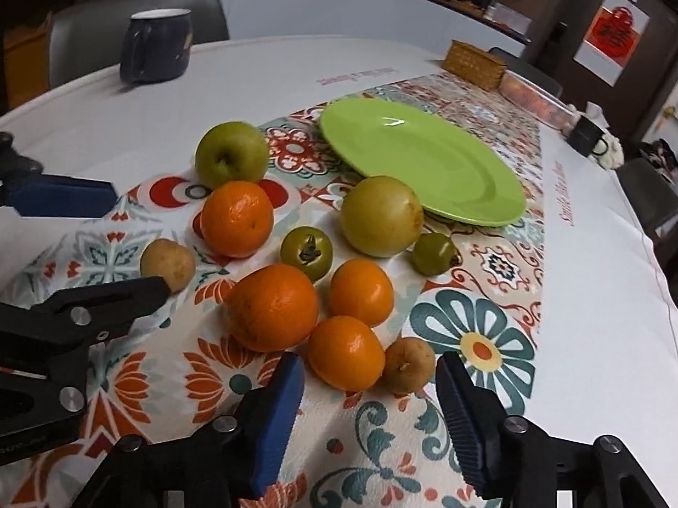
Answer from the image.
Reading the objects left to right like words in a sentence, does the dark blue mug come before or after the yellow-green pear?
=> before
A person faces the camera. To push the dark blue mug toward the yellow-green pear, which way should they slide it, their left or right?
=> left
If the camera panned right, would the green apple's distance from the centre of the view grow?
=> yes
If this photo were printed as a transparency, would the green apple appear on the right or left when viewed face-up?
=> left
